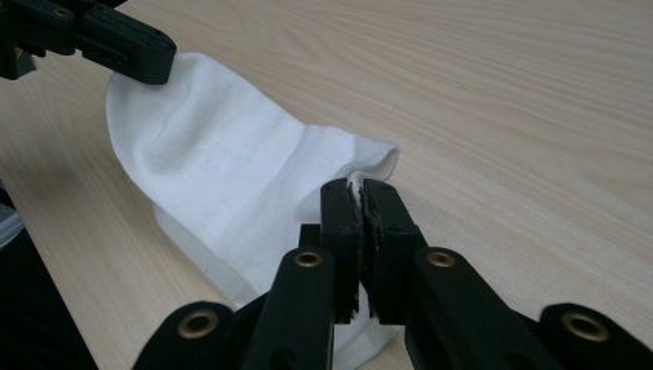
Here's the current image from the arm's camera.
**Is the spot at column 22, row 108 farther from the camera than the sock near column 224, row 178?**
Yes.

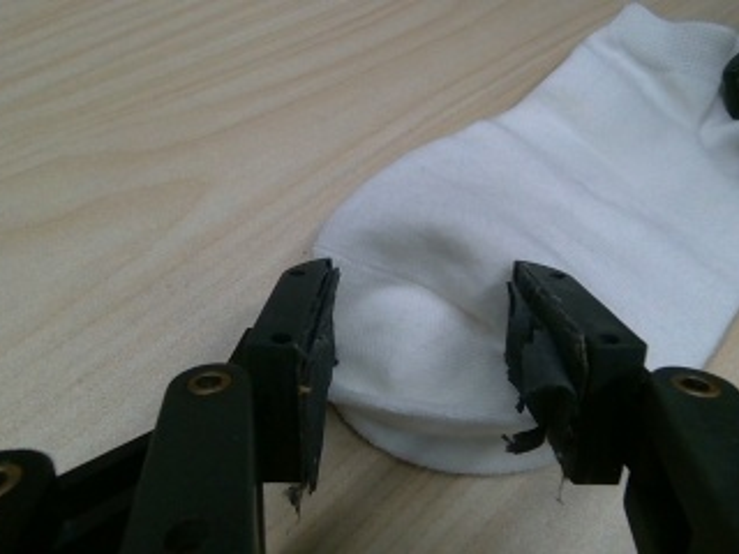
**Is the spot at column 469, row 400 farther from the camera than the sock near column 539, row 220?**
No.

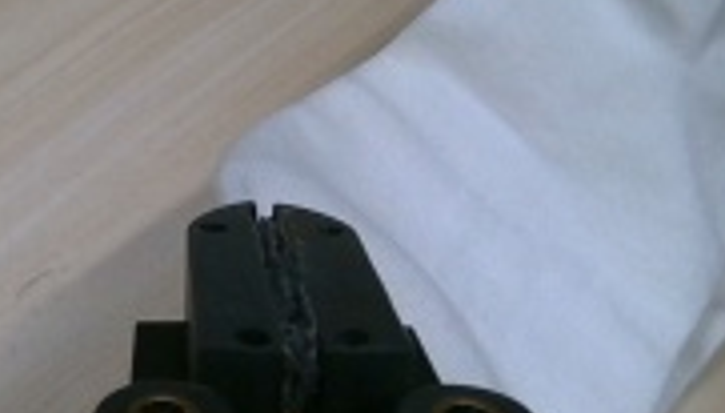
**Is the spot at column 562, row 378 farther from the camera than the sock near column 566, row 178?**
No.

